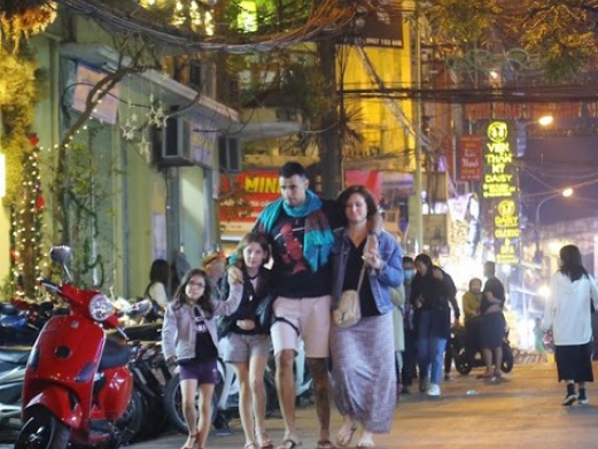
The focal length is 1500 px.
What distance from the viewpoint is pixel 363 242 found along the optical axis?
11.7 m

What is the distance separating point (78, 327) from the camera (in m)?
10.7

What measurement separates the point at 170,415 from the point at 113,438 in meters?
3.07

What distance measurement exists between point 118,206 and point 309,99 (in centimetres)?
669

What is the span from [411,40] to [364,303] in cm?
3618

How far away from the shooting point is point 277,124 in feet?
101

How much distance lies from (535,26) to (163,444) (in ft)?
38.5

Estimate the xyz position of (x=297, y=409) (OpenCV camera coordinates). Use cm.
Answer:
(-1, 227, 1840)

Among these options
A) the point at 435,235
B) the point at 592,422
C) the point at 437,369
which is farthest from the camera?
the point at 435,235

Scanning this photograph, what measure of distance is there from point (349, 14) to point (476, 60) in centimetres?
675

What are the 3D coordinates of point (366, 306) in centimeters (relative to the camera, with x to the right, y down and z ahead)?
(53, 63, 1161)

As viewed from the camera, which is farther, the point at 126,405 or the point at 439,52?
the point at 439,52

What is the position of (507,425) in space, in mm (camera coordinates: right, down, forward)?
(1925, 1851, 13752)

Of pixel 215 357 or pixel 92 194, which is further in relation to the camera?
pixel 92 194

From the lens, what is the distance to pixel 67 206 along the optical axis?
19758 millimetres

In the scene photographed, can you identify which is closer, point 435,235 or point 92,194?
point 92,194

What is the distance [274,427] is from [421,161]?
107 ft

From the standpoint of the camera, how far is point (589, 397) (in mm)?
18248

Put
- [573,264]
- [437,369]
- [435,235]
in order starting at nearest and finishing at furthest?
[573,264]
[437,369]
[435,235]

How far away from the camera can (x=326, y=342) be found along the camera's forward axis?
11.6 meters

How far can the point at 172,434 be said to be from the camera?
14930 mm

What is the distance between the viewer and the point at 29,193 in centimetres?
1875

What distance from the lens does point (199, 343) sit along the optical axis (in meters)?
12.1
